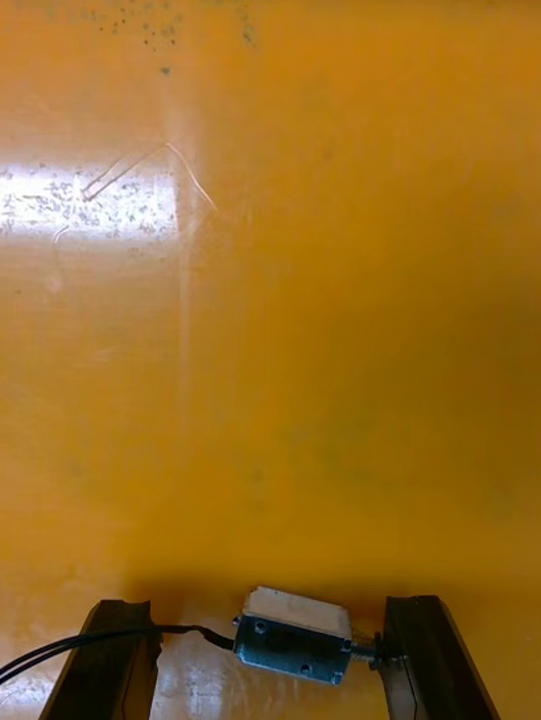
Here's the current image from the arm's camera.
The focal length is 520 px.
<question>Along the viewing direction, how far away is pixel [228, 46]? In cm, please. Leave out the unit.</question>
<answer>9.1</answer>
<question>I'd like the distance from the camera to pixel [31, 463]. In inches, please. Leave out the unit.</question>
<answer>4.0</answer>
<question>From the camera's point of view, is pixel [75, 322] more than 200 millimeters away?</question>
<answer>no</answer>
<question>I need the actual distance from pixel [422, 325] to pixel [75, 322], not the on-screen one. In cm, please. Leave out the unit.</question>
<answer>6.5</answer>
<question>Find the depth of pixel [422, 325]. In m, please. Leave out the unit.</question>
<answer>0.096</answer>
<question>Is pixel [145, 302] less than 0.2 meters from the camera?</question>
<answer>yes</answer>
